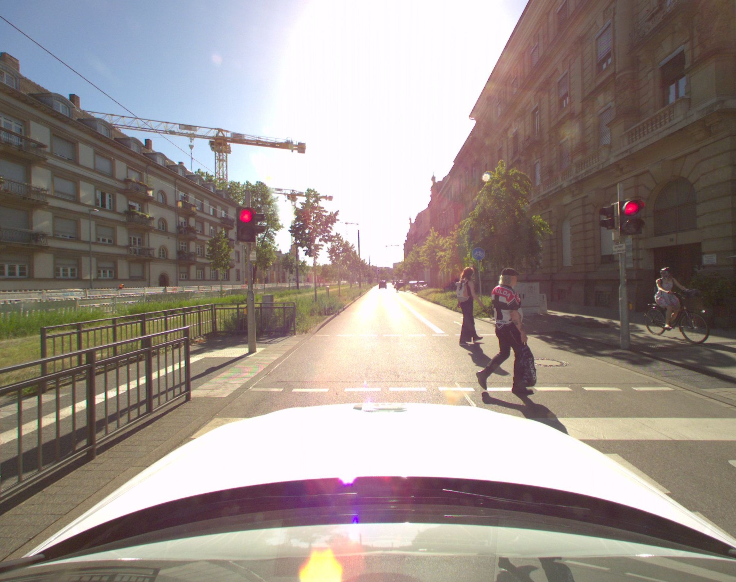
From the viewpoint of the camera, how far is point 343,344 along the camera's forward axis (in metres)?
8.01

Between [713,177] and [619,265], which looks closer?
[713,177]

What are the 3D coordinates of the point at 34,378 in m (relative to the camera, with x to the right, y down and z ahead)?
(-5.38, 1.38, 5.40)

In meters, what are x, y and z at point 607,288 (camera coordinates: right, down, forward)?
(11.10, -0.13, 14.70)

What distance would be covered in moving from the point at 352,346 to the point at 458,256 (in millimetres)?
19272

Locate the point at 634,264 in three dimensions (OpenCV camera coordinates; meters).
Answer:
(10.88, -1.08, 12.89)

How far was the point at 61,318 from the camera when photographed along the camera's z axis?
12867 mm

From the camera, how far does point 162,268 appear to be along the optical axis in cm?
3738

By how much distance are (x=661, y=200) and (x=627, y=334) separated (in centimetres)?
752

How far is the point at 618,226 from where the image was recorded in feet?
45.4

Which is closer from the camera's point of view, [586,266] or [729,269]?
[729,269]

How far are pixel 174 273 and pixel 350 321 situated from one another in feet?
115

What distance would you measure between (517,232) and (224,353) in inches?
520

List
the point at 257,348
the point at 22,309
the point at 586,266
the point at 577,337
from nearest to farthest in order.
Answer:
the point at 257,348
the point at 577,337
the point at 22,309
the point at 586,266

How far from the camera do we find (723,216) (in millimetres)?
9367

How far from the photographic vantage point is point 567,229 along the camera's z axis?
60.3 ft

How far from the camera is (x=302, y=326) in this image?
10668mm

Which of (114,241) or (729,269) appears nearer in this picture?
(729,269)

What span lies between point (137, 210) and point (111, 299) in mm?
22241

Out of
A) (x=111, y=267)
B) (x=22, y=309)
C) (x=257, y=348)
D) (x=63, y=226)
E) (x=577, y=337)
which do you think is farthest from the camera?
(x=111, y=267)

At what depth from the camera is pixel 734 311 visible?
8.65 metres

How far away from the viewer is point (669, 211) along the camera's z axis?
1167 cm

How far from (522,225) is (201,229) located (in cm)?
4394
